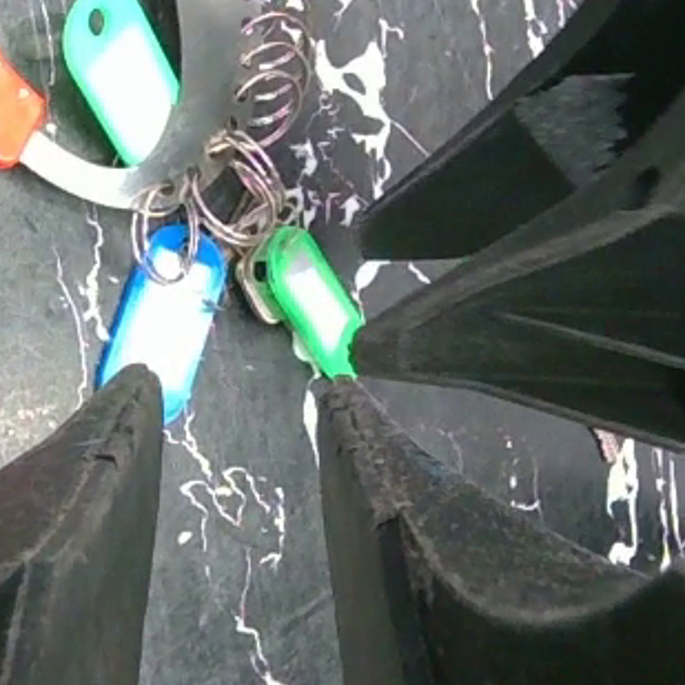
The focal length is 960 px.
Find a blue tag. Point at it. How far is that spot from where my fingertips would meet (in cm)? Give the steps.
Where the fingertips would meet: at (235, 389), depth: about 14.9 cm
Blue tag: at (167, 309), depth: about 22.0 cm
Forward = object depth - fingertip depth = 22.0 - 14.9 = 7.1 cm
Right of the fingertips: about -1.7 cm
Down from the fingertips: about -1.0 cm
Total distance = sqrt(forward^2 + right^2 + down^2) = sqrt(7.1^2 + (-1.7)^2 + (-1.0)^2) = 7.4 cm
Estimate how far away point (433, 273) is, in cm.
29.1
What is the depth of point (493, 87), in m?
0.311
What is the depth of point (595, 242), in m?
0.182
